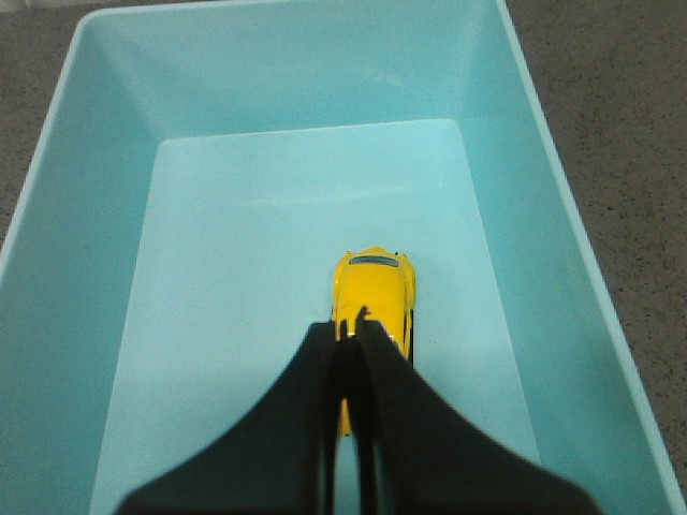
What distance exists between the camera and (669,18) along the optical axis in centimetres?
42.9

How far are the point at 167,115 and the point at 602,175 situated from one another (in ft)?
0.964

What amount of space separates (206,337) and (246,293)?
0.110 feet

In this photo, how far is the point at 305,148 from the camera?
37.3 centimetres

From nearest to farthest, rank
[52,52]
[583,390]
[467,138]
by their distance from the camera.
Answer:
1. [583,390]
2. [467,138]
3. [52,52]

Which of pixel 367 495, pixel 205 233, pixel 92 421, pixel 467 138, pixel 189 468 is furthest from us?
pixel 467 138

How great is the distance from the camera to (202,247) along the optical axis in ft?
1.093

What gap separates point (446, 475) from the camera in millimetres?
62

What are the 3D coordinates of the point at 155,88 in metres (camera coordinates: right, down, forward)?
(-0.121, -0.093, 0.339)

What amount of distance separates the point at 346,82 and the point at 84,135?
16.1 cm

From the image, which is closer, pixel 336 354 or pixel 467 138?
pixel 336 354

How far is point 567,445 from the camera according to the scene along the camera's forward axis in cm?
22.9

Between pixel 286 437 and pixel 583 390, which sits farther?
pixel 583 390

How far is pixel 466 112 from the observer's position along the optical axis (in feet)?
1.190

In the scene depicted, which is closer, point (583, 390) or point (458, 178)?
point (583, 390)

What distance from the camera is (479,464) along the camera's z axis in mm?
65

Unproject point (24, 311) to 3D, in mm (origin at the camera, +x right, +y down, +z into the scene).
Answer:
(-129, 31, 214)

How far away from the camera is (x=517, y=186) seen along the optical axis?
275 mm

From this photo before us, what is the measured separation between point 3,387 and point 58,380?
35 mm

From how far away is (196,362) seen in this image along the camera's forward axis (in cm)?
29.3

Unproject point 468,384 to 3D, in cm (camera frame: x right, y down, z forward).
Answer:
(6.6, 8.0, 28.1)

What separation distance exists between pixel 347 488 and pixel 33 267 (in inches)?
6.70

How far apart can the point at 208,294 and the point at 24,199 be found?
11.6 centimetres
